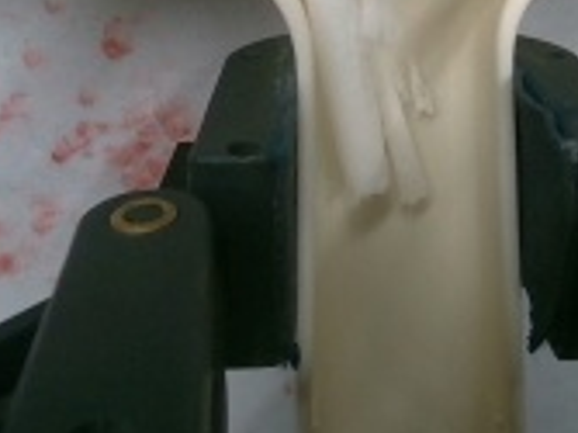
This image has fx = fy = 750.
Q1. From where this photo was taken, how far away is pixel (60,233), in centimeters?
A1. About 11.5 centimeters

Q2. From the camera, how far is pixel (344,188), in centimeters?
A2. About 9.0 centimeters

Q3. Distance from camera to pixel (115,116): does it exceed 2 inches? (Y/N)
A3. Y

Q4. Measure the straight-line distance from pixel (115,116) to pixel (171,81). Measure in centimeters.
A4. About 1.0 centimeters

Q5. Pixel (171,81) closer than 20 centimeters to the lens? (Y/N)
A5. Y

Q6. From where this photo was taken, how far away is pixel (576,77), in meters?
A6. About 0.078 meters

